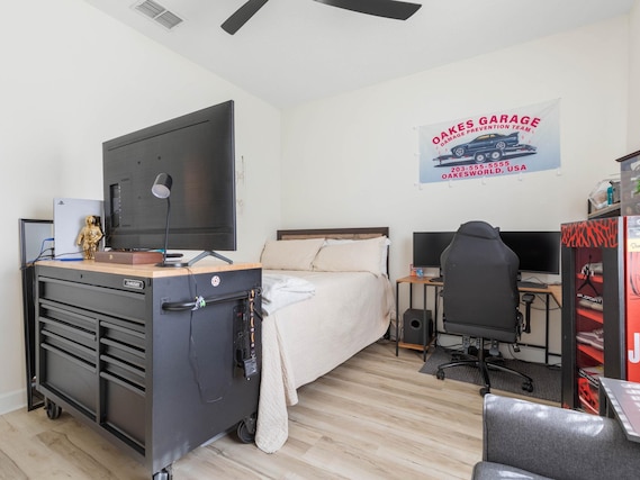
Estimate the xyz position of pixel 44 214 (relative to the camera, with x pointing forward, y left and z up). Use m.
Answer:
(1.98, 1.78, 0.17)

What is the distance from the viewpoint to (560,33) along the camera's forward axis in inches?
106

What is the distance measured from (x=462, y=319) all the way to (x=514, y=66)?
88.6 inches

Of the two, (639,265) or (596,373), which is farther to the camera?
(596,373)

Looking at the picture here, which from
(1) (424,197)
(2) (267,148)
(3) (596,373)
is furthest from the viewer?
(2) (267,148)

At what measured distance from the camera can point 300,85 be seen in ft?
11.5

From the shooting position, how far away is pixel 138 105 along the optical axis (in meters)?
2.52

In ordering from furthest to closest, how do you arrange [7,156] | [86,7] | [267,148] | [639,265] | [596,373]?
[267,148]
[86,7]
[7,156]
[596,373]
[639,265]

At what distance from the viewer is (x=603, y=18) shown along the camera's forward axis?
8.32ft

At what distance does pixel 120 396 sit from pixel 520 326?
2.28 metres

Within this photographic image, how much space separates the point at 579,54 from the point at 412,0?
1.47 metres

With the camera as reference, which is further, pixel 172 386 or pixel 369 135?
pixel 369 135

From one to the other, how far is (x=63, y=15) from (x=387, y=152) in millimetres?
2844

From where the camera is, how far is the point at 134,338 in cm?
120

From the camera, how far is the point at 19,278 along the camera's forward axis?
188 cm

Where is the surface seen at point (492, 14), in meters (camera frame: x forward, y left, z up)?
(2.43, -1.27, 1.67)

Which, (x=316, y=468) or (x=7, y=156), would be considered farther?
(x=7, y=156)

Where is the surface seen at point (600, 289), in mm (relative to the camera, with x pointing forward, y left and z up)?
(1235, -1035, -184)

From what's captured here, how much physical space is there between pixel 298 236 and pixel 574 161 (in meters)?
2.64

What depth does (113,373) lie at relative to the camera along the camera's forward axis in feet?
4.24

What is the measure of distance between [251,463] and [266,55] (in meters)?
3.08

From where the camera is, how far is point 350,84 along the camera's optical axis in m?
3.50

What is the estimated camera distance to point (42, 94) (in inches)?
77.8
